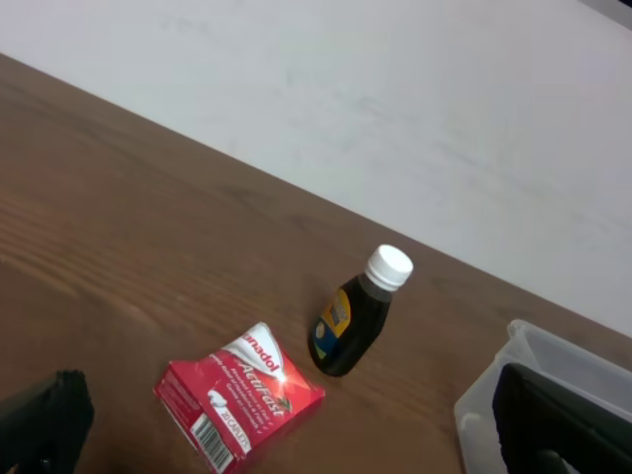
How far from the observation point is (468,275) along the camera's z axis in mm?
643

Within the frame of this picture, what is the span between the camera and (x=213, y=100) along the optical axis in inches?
22.14

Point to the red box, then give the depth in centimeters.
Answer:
(240, 399), 24.8 centimeters

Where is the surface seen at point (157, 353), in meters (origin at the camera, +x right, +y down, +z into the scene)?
(-0.111, 0.081, 0.289)

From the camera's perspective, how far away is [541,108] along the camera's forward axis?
56.1cm

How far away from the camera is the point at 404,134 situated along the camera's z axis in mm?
581

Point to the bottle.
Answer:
(356, 316)

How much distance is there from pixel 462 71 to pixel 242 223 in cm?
32.9

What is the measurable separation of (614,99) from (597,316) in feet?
1.154

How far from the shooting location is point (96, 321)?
0.934 feet

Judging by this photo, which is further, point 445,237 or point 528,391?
point 445,237

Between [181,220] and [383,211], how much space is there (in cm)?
31.7

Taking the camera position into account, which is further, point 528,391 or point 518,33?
point 518,33

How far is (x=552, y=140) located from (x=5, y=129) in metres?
0.647

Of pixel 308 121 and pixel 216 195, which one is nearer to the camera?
pixel 216 195

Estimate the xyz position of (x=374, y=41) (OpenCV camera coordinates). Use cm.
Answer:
(7.0, -23.8, 52.5)

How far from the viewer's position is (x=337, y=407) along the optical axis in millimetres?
327

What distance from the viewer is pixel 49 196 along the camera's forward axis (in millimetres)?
363

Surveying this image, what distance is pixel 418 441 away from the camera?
0.338 metres
